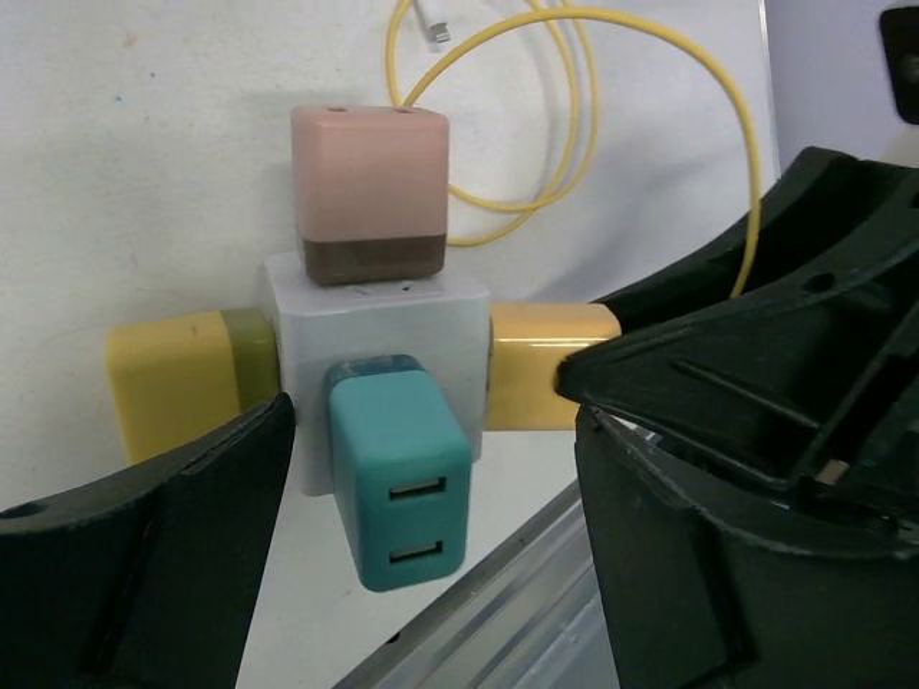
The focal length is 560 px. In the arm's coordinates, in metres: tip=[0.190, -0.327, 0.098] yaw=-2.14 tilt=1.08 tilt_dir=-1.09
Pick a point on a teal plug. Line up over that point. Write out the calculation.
Teal plug: pixel (395, 503)
Where the gripper would land: (287, 392)
Gap right in the picture ≈ -0.026 m (as if seen from straight overhead; perspective puts the point's pixel right of the landing spot)
Gap up in the picture ≈ -0.014 m
Picture right, in the arm's axes = (cos(yaw), sin(yaw)) = (cos(-2.14), sin(-2.14)) = (-0.539, -0.842)
Picture up, in the arm's axes = (-sin(yaw), cos(yaw)) = (0.842, -0.539)
Move = gap right × picture right + gap up × picture up = -0.026 × (-0.539, -0.842) + (-0.014) × (0.842, -0.539) = (0.002, 0.029) m
New position = tip + move = (0.190, -0.327) + (0.002, 0.029) = (0.192, -0.298) m
Distance to move = √(0.002² + 0.029²) = 0.029 m
Lined up before the move (within 0.02 m)? 0.029 ≥ 0.02, so no
